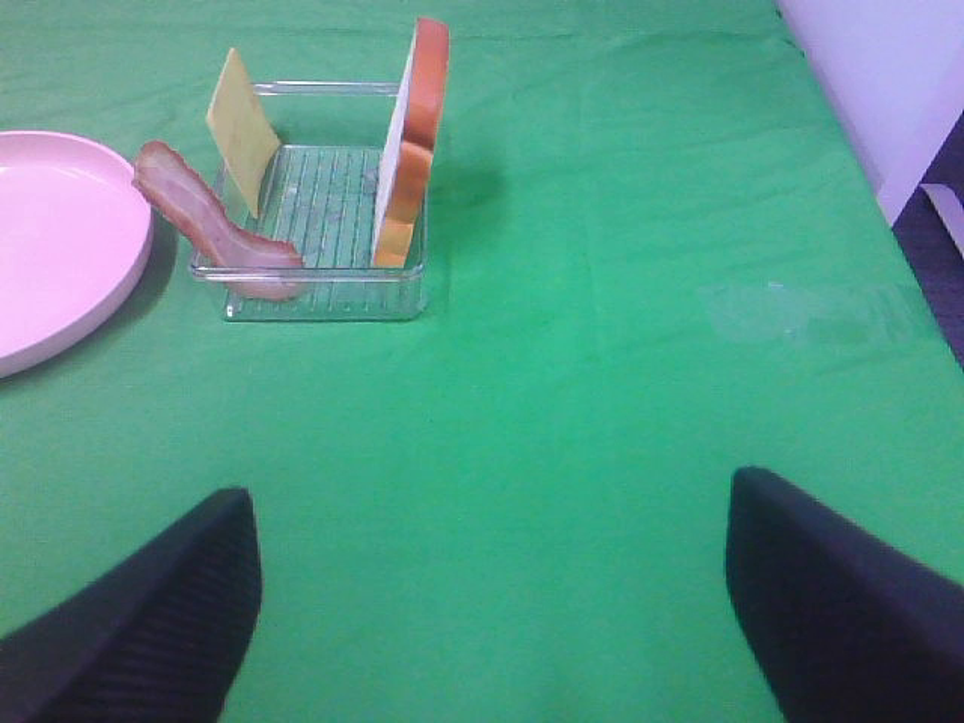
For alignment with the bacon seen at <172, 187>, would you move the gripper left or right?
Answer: Left.
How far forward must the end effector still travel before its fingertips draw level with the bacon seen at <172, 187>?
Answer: Approximately 0.323 m.
